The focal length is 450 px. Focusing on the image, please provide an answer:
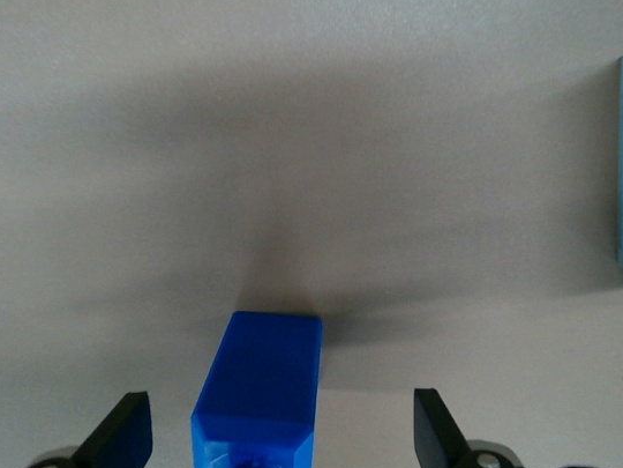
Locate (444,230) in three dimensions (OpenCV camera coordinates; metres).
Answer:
(0.060, -0.002, 0.198)

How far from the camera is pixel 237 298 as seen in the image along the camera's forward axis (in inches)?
8.63

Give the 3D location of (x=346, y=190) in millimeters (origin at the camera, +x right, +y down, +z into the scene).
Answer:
(15, -19, 194)

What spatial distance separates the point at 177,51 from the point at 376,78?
8.0cm

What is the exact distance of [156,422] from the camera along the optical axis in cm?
25.6

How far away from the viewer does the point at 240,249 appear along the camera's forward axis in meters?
0.208

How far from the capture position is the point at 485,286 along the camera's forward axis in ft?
0.682

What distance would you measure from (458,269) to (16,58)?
0.687 ft

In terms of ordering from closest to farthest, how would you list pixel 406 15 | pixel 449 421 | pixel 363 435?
pixel 449 421 → pixel 406 15 → pixel 363 435

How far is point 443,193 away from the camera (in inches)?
7.54

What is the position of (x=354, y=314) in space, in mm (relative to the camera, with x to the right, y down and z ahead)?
(21, 40, 219)

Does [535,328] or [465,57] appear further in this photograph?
[535,328]

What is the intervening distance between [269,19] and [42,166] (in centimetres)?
12.0

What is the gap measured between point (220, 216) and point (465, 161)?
0.109 m

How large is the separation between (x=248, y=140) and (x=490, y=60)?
0.101 metres

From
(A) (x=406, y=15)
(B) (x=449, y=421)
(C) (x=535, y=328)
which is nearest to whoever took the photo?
(B) (x=449, y=421)

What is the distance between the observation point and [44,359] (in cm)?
24.2

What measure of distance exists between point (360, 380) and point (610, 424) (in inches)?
5.43

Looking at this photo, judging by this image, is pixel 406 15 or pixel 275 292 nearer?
pixel 406 15

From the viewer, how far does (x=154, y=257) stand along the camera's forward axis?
213mm

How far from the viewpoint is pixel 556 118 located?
17.6 centimetres

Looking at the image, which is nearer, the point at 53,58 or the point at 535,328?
the point at 53,58

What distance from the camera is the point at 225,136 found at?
18.8 cm
